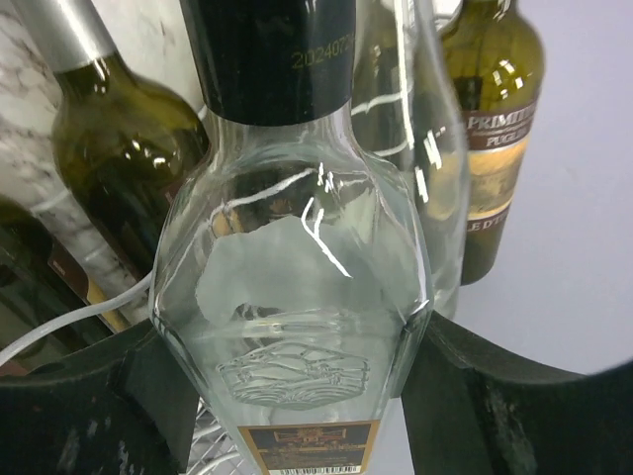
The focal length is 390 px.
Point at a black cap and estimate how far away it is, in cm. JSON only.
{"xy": [275, 58], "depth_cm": 6.8}
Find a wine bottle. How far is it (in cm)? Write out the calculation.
Pixel: (129, 139)
Edges: (55, 155), (154, 84)
Apparent span = √((154 − 55)² + (155 − 84)²) = 122 px
Actual span ≈ 5.5 cm
Depth = focal length × actual span ÷ apparent span = 390 × 5.5 ÷ 122 = 17.6 cm
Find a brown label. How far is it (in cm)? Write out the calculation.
Pixel: (315, 449)
Edges: (252, 452), (372, 447)
Apparent span = √((372 − 252)² + (452 − 447)²) = 120 px
Actual span ≈ 4.3 cm
Depth = focal length × actual span ÷ apparent span = 390 × 4.3 ÷ 120 = 14.0 cm
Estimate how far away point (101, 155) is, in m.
0.173
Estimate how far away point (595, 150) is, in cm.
39.5
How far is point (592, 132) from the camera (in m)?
0.402
